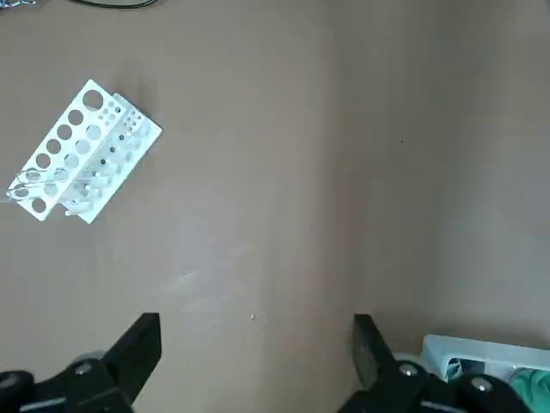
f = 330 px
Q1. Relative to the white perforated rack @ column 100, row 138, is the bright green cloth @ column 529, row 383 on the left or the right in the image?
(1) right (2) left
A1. (1)

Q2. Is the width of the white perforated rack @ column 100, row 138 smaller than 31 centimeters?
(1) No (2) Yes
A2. (2)

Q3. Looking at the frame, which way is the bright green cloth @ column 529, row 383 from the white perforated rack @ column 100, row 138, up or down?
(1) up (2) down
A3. (2)

